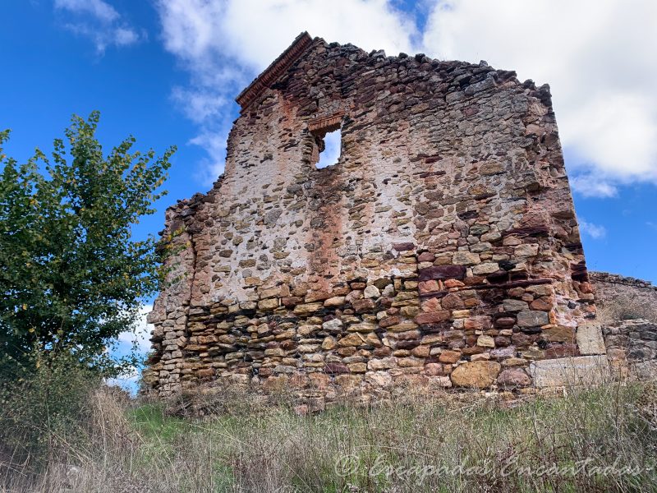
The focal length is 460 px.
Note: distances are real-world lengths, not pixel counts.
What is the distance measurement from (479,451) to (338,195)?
4963 millimetres

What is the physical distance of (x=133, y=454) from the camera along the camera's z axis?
4.18 metres

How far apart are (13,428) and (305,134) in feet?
19.8

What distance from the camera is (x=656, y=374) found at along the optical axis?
13.3ft

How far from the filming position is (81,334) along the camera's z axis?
5.61 meters

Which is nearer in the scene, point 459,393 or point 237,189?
point 459,393

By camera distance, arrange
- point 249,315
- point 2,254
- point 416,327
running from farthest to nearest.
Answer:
1. point 249,315
2. point 416,327
3. point 2,254

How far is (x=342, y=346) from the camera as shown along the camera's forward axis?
21.5ft

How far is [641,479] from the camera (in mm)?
2479

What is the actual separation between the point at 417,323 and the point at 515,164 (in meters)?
2.51

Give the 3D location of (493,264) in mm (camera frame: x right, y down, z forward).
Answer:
(2120, 226, 5895)

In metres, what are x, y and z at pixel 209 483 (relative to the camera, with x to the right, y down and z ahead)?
(-0.87, 1.72, 3.35)

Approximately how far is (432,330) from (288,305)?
7.54 feet

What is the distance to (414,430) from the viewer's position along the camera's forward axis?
3562 millimetres

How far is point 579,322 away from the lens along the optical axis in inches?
221

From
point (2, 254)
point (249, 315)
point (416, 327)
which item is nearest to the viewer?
point (2, 254)

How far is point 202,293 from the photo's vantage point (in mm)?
7980

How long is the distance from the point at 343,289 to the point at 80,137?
162 inches

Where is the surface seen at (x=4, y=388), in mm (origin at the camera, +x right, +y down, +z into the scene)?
(-3333, 1458, 4734)

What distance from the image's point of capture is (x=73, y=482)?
364cm

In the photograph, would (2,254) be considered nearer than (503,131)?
Yes

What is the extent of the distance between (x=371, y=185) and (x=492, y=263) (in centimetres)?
226
